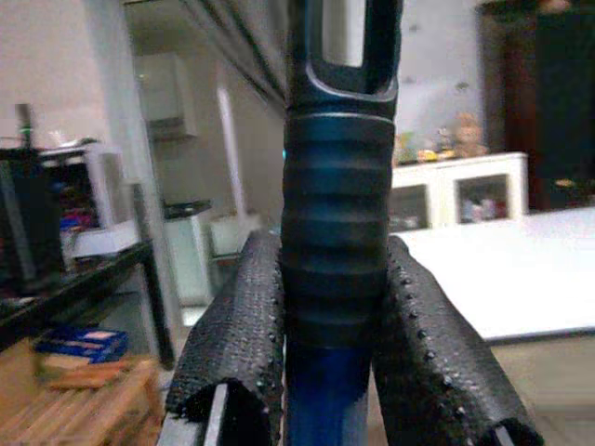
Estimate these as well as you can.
> Looking at this photo, what's the depth of the black ribbed grip @ [338, 252] (m)? Just the number.
0.073
> Is the camera more than 0.047 meters away from the spot at [292, 81]?
yep
> From this vantage point, how far off is the spot at [85, 390] (m)? Just the number.
0.966
> Along the viewing direction, how far away is the spot at [392, 305] (m)? Just the number.
0.074
> How far off is the spot at [360, 352] from whoever took this picture (m)? Just the number.
0.080
> The black ribbed grip @ [338, 252] and the spot at [85, 390]: distance (m)? Just the number.
1.139
> Quick check: how far is the spot at [212, 309] from the spot at [360, 352] (m)? Just the number.
0.033
> Tell me how far it is between the spot at [392, 305] and the spot at [338, 426]. In m, please. Just the number.
0.032
